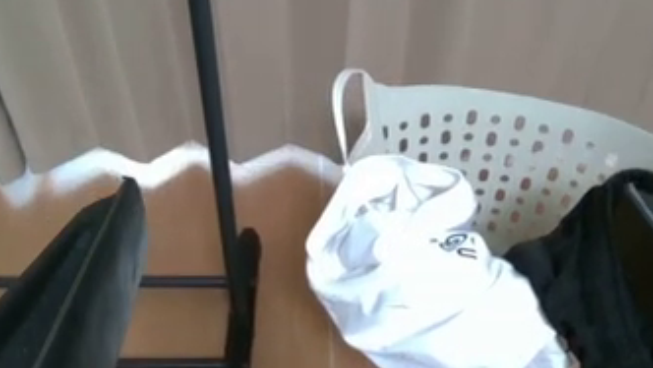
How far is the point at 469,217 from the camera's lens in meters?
0.698

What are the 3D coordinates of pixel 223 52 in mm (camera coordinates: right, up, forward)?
(-176, 226, 1122)

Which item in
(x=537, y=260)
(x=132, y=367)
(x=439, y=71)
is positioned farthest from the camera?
(x=439, y=71)

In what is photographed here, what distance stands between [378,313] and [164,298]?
1.576ft

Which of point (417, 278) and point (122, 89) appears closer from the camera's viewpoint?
point (417, 278)

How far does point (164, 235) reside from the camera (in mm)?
1150

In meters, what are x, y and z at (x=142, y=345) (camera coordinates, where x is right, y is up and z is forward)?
(-0.280, -0.246, 0.961)

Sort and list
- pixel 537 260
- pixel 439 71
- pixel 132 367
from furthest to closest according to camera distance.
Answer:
pixel 439 71
pixel 132 367
pixel 537 260

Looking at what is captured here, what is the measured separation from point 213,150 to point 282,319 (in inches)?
14.29

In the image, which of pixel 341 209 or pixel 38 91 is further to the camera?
pixel 38 91

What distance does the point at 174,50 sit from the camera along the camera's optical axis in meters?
1.169

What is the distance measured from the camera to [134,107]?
1184 millimetres

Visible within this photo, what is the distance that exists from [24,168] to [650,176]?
108.1 centimetres

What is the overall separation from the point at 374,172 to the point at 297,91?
55.1 cm

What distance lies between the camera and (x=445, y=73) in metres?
1.180

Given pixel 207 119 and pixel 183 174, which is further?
pixel 183 174

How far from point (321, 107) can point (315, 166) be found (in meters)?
0.136

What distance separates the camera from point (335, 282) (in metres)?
0.737

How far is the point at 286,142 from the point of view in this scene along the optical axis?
132.4 cm

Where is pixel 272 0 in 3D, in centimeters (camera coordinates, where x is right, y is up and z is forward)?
(-9.0, 31.1, 111.8)

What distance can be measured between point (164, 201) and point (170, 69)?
0.810 feet

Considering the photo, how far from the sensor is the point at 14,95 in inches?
44.58

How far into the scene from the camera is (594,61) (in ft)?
3.907
